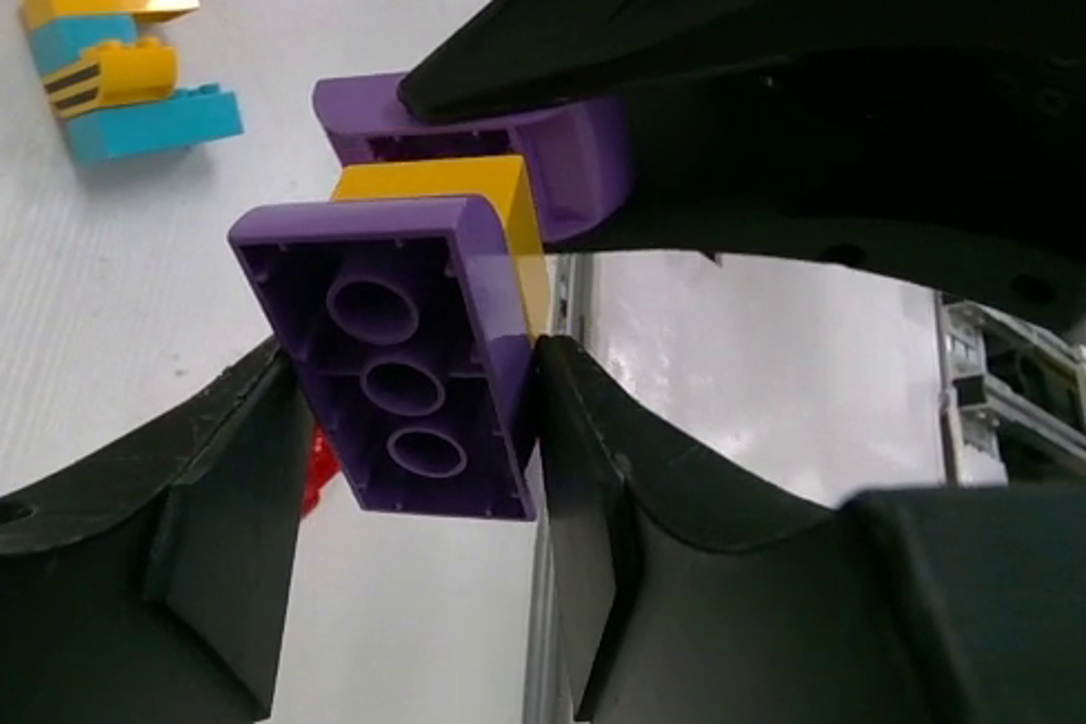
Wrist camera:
From the camera's view, which way should the purple plastic brick seen at x=391, y=298 not be slid if it is meant to get closer to the yellow plastic brick seen at x=116, y=74 sideways: left or right?
Answer: right
Someone facing the camera is told to glance toward the yellow plastic brick seen at x=116, y=74. With 12 o'clock straight ahead, should they glance nearer 9 o'clock or 3 o'clock?
Answer: 3 o'clock
In a camera frame with z pointing forward, is the z-offset from the yellow plastic brick seen at x=116, y=74 to the purple plastic brick seen at x=391, y=298 negative or positive?
Answer: negative
Working up from the photo's lower edge, would the yellow plastic brick seen at x=116, y=74 be met later than the purple plastic brick seen at x=391, y=298?
Answer: yes
With a depth crop keeping only points closer than some threshold, which of the yellow plastic brick seen at x=116, y=74 or the purple plastic brick seen at x=391, y=298 could be kept while the other is removed?
Answer: the purple plastic brick
